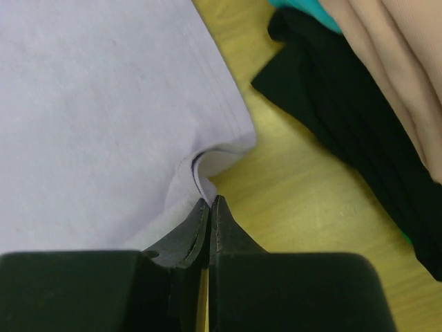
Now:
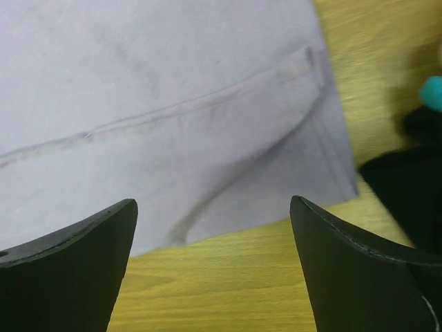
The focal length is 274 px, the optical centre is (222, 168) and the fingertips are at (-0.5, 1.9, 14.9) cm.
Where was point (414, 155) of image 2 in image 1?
[282, 52]
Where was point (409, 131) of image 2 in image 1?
[273, 36]
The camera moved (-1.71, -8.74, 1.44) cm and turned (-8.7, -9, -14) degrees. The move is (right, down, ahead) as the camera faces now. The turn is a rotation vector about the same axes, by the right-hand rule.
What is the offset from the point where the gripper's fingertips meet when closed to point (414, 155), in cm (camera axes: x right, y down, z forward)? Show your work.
Same point in image 1: (282, 52)
Lens distortion: small
Without the rotation = (282, 52) rotated by (8.7, 9, 14) degrees = (372, 17)
Shift in y = 17 − 155 = -138 px
Pixels from centre = 17 − 168 = -151 px
Depth = (focal length × move down − pixels from centre × move ahead) / shift = (274 × (-8.74) − (-151) × 1.44) / (-138) = (-2394.76 − (-217.44)) / (-138) = -2177.32 / (-138) = 15.8 cm
Right of the camera = (x − centre x) × depth / focal length = (414 − 222) × 15.8 / 274 = 11.1 cm
Down from the camera = (y − centre y) × depth / focal length = (155 − 168) × 15.8 / 274 = -0.7 cm
From the fingertips = (right, down, depth) − fingertips = (11.1, -0.7, 15.8) − (-0.5, 1.9, 14.9) = (11.6, -2.6, 0.9) cm
If I closed now, would that point be between the fingertips? no
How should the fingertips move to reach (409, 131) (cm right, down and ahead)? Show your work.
Same point in image 1: (273, 36)
Lens distortion: small
Without the rotation = (273, 36) rotated by (8.7, 9, 14) degrees = (367, -4)
Shift in y = -4 − 131 = -135 px
Pixels from centre = -4 − 168 = -172 px
Depth = (focal length × move down − pixels from centre × move ahead) / shift = (274 × (-8.74) − (-172) × 1.44) / (-135) = (-2394.76 − (-247.68)) / (-135) = -2147.08 / (-135) = 15.9 cm
Right of the camera ≈ 11.0 cm
Down from the camera ≈ -2.2 cm
From the fingertips = (right, down, depth) − fingertips = (11.0, -2.2, 15.9) − (-0.5, 1.9, 14.9) = (11.5, -4.1, 1.0) cm
If I closed now, would that point be between the fingertips? no
